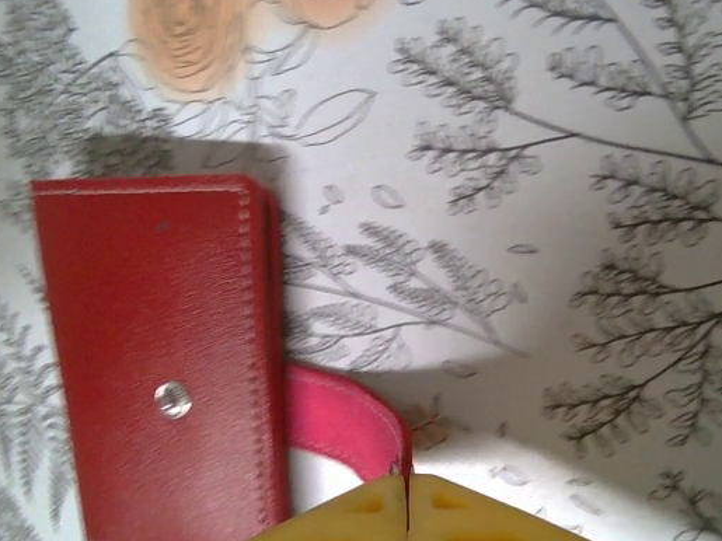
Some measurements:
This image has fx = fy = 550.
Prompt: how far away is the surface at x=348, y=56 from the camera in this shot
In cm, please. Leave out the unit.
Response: 11.1

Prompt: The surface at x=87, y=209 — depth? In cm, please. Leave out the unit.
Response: 13.8

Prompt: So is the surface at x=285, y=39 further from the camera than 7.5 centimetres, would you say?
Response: yes

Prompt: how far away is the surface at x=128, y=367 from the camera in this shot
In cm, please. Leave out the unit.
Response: 14.1

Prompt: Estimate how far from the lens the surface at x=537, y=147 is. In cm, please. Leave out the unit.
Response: 9.3

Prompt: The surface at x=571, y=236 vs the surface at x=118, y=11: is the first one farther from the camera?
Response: no

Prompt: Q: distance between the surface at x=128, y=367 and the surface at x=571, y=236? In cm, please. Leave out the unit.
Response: 11.1

